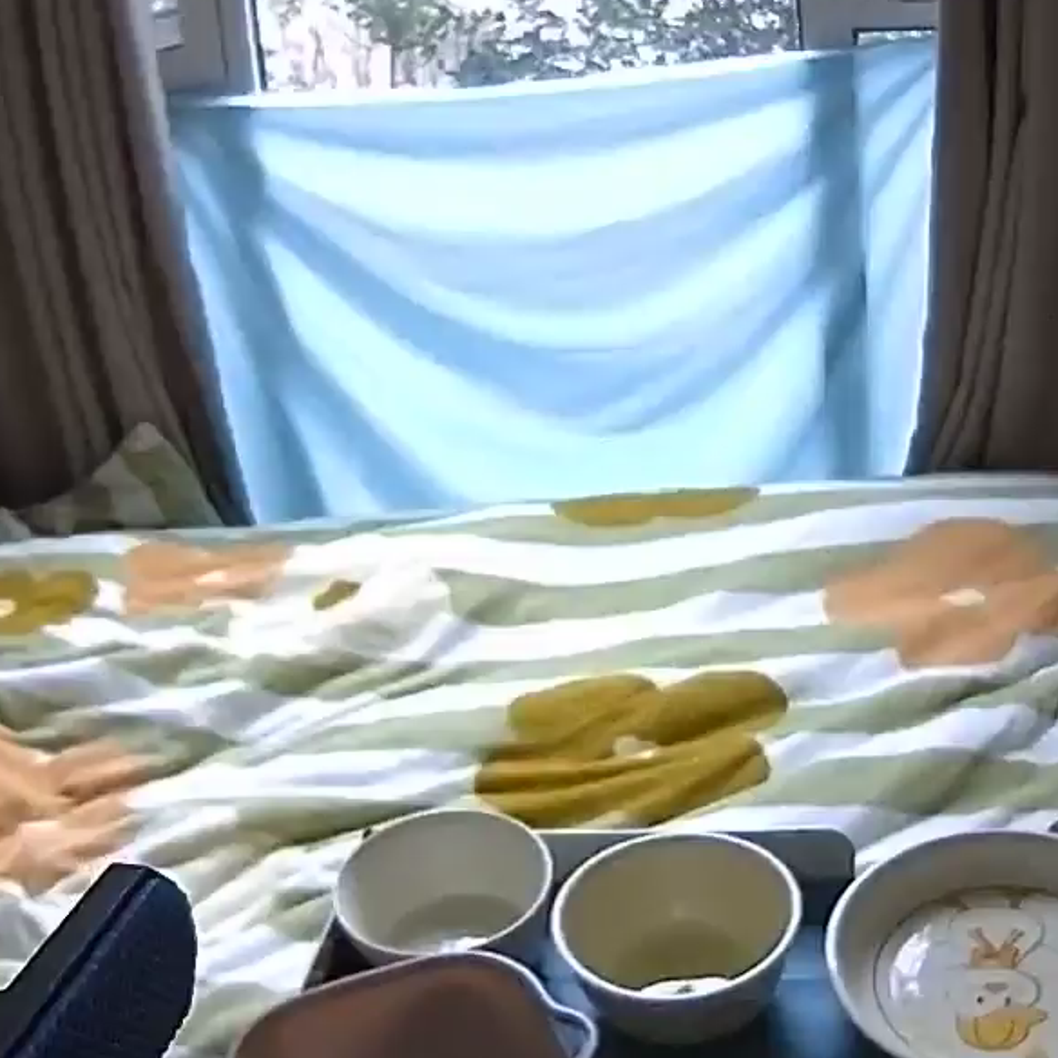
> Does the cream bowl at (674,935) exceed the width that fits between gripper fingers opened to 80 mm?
yes
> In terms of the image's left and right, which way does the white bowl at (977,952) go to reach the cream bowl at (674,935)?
left
